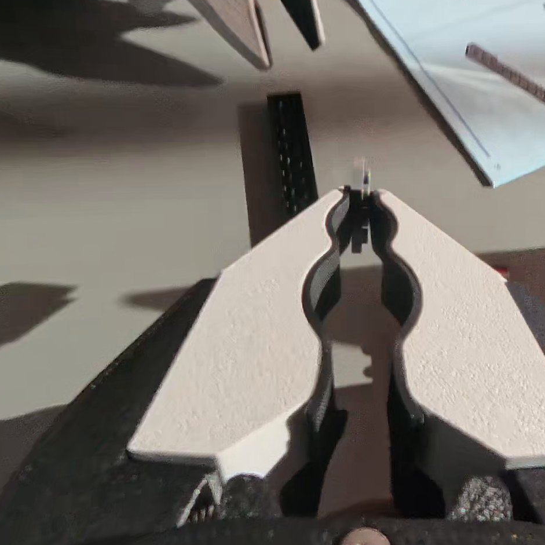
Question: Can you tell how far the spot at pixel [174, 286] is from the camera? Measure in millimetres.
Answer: Somewhere near 192 mm.

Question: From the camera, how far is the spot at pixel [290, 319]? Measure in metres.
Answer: Somewhere near 0.088 m.

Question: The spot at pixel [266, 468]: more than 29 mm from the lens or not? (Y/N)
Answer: Y

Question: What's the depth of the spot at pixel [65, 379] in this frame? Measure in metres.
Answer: 0.183 m, roughly.

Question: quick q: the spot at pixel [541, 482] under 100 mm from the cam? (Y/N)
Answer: Y

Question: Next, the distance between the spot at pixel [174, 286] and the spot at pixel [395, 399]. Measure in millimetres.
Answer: About 94 mm.

